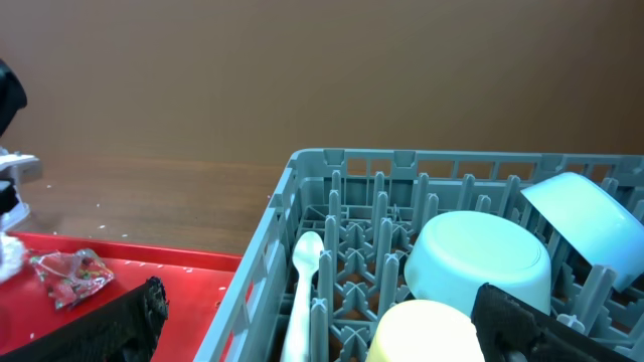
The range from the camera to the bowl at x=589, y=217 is 27.3 centimeters.
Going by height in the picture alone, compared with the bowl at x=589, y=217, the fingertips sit lower.
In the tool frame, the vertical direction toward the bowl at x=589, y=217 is down.
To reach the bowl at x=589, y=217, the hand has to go right.
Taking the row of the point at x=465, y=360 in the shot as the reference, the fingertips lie above it.
